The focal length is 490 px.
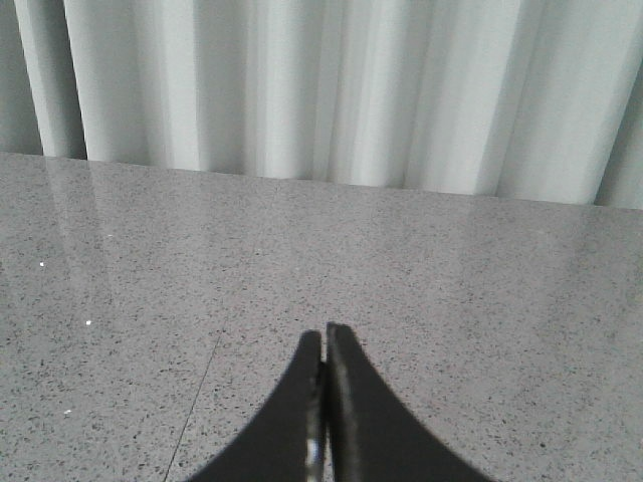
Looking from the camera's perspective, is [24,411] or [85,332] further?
[85,332]

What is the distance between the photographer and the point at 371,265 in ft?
1.71

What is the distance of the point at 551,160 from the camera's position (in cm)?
69.6

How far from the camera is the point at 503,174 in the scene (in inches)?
28.71

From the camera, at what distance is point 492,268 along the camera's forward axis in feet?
1.74

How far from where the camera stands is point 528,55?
64.1 cm

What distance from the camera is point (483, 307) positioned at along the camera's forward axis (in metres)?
0.47

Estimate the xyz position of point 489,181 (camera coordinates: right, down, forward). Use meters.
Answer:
(0.247, -0.069, 0.715)

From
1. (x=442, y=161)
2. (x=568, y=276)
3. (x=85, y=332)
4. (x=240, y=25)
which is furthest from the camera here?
(x=442, y=161)

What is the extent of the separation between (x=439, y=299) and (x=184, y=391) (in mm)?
248

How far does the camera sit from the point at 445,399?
36.6cm

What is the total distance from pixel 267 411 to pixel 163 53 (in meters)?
0.65

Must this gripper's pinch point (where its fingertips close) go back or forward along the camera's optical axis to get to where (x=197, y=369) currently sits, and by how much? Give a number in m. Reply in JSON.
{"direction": "forward", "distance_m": 0.258}

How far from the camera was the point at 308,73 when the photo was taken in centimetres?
64.9

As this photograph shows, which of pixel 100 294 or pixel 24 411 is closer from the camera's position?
pixel 24 411

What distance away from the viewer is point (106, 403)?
1.120ft

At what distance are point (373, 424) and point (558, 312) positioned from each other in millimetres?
454

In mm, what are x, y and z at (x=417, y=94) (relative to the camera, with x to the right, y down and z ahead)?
(135, -183, 674)

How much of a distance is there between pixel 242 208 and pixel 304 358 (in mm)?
528

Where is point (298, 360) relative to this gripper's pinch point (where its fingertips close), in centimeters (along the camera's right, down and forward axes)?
(-0.7, -0.6, -2.0)

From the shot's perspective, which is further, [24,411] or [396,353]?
[396,353]

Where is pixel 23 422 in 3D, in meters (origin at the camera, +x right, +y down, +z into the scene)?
(-0.191, 0.125, 0.324)

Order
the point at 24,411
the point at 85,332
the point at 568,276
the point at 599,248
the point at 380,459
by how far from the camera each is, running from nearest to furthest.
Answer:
the point at 380,459 → the point at 24,411 → the point at 85,332 → the point at 568,276 → the point at 599,248

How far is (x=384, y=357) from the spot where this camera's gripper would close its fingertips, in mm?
297

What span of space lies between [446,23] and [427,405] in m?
0.48

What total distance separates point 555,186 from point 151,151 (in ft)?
1.93

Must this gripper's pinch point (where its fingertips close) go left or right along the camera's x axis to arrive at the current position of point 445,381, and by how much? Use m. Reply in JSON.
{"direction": "right", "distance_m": 0.095}
